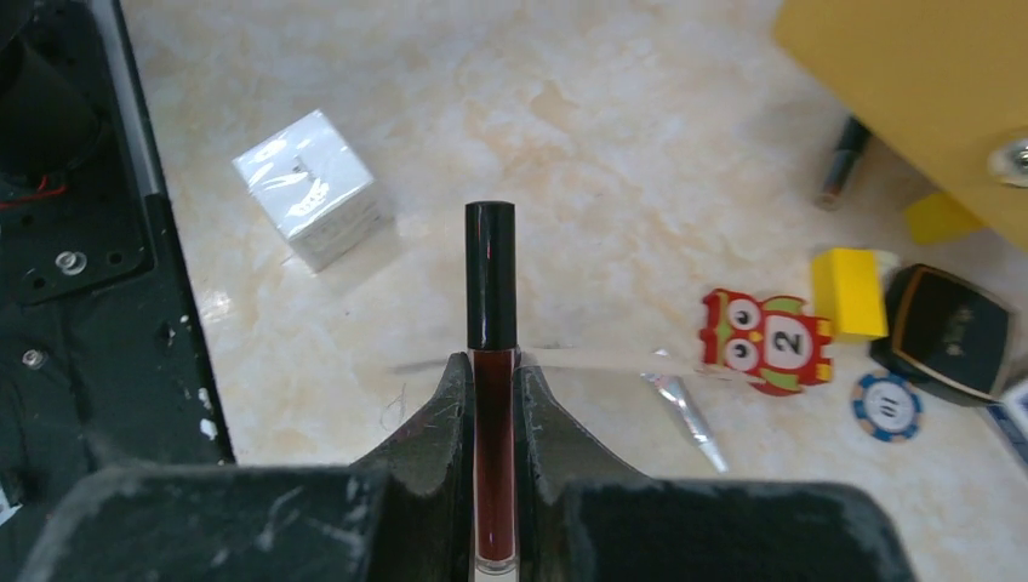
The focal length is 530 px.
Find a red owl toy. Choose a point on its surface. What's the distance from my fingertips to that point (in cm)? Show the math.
Where the fingertips would meet: at (500, 367), depth ≈ 14.9 cm
Red owl toy: at (765, 340), depth ≈ 28.7 cm
Forward = object depth - fingertip depth = 28.7 - 14.9 = 13.8 cm
Right of the fingertips ≈ 14.2 cm
Down from the fingertips ≈ 0.4 cm
Total distance = sqrt(forward^2 + right^2 + down^2) = sqrt(13.8^2 + 14.2^2 + 0.4^2) = 19.8 cm
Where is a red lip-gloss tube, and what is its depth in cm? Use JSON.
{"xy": [486, 215], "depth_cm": 13.4}
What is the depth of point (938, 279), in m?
0.302
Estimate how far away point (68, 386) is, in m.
0.274
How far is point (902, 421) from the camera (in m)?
0.293
